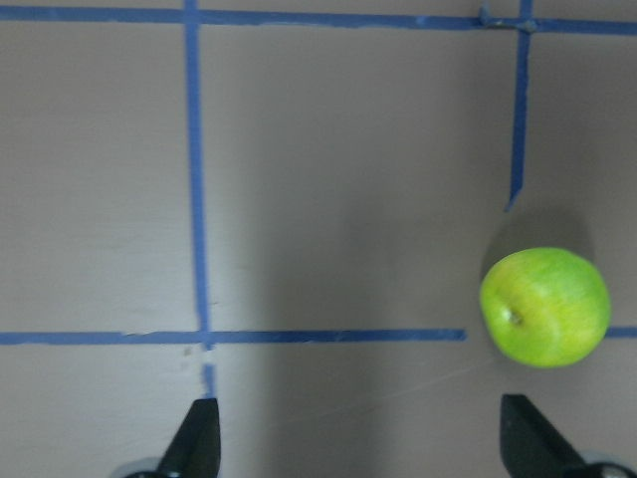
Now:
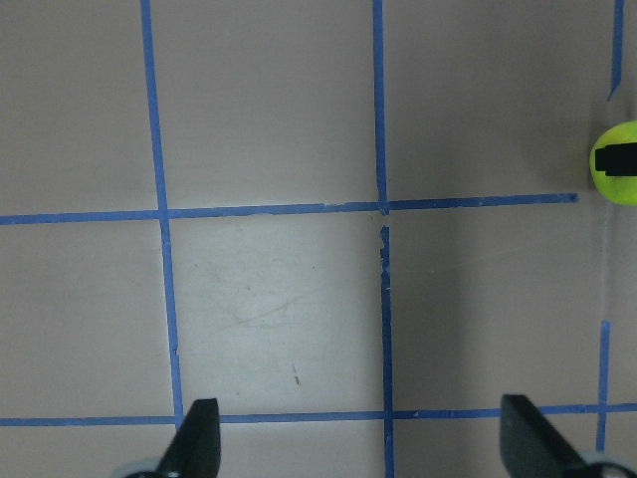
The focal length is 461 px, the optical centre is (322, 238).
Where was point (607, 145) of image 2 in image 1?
moved
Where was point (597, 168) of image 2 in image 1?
moved
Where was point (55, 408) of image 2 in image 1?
out of view
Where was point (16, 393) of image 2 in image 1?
out of view
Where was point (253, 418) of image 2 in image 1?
out of view
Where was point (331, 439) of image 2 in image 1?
out of view
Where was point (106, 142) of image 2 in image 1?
out of view
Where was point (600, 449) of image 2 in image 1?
out of view
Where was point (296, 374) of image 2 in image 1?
hidden
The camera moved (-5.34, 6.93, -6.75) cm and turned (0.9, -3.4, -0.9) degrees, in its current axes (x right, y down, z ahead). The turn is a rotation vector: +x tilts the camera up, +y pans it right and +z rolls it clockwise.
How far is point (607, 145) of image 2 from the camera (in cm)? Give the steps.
Match in image 1: it moved, so can't triangulate
Depth by eye ≈ 42.5 cm
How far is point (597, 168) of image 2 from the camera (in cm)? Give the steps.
Match in image 1: it moved, so can't triangulate
Depth by eye ≈ 43.6 cm
